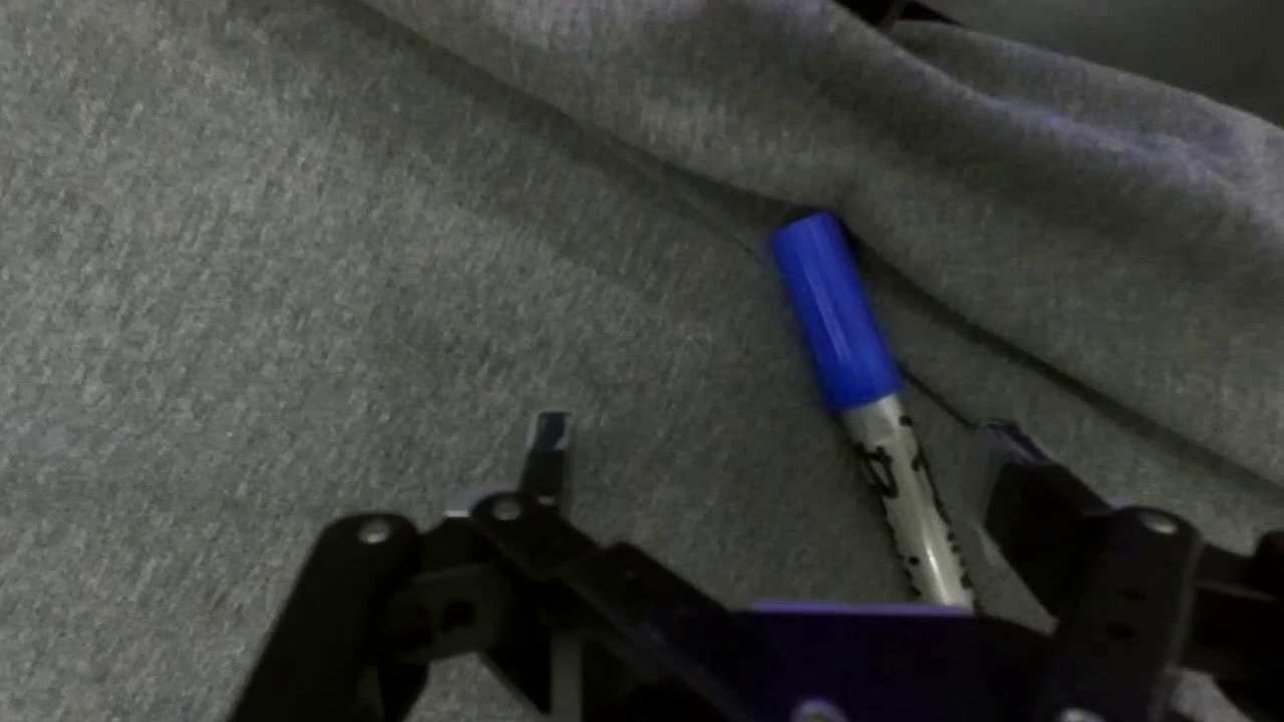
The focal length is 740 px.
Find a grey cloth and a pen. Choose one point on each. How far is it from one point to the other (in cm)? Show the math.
Grey cloth: at (381, 234), depth ≈ 18.7 cm
Pen: at (809, 244), depth ≈ 17.3 cm
Difference across the image ≈ 10.5 cm
Depth difference = 18.7 - 17.3 = 1.4 cm
Total distance = √(difference across the image² + depth difference²) = √(10.5² + 1.4²) = 10.6 cm
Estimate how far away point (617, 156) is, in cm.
19.0
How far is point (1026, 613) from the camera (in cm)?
18.5
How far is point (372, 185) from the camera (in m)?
0.187
